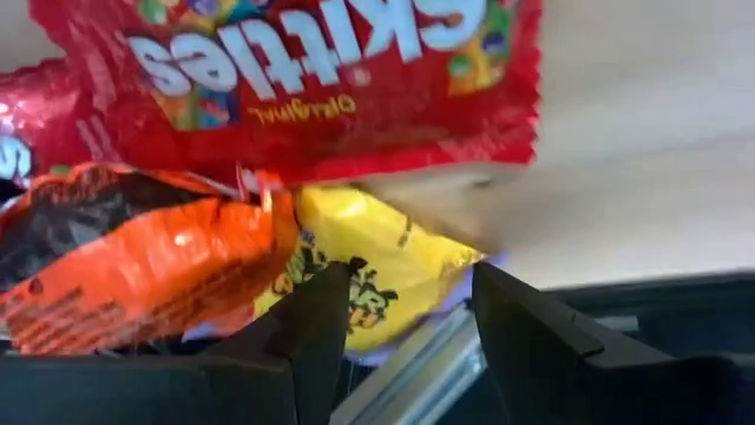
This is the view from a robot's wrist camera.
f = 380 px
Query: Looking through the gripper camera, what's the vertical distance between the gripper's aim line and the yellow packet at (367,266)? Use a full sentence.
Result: Measured in the wrist cam image, the yellow packet at (367,266)'s vertical distance from the end effector's aim line is 0.6 cm up.
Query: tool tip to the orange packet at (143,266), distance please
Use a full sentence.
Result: The gap between the jaw tips and the orange packet at (143,266) is about 6.7 cm.
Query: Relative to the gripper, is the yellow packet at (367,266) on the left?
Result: yep
